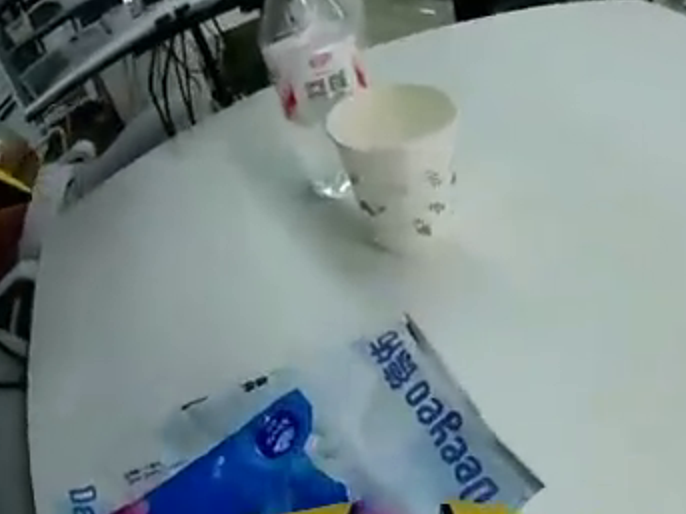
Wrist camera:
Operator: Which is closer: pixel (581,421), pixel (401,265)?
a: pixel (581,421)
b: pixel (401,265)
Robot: a
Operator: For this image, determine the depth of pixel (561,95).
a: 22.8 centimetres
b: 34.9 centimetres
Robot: b
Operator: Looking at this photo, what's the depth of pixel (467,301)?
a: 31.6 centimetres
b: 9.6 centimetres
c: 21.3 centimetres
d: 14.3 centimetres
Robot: c
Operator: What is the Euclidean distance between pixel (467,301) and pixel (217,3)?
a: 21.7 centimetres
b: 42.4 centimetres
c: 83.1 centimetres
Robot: b
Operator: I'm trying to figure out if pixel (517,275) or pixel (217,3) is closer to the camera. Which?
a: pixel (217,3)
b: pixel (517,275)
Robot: b
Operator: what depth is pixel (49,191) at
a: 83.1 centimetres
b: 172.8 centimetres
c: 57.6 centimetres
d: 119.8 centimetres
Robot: a
